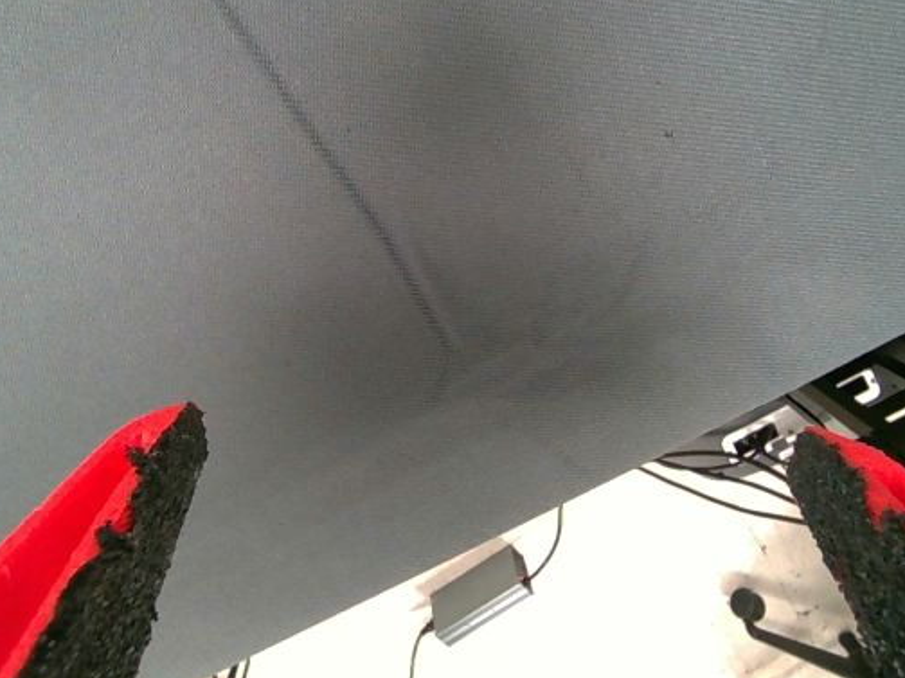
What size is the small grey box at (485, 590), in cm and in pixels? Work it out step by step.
Real size ≈ 21.7 cm
Endpoints: (433, 624), (524, 566)
Apparent size = √((524 - 433)² + (624 - 566)²) = 108 px
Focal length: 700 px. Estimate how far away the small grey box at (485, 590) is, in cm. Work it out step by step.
Distance = focal length · real size / apparent size = 700 · 21.7 / 108 = 140.6 cm
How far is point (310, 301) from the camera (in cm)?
17.2
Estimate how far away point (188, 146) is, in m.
0.15
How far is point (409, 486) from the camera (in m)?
0.20
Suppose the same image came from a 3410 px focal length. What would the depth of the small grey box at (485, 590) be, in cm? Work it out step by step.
Distance = focal length · real size / apparent size = 3410 · 21.7 / 108 = 685.2 cm
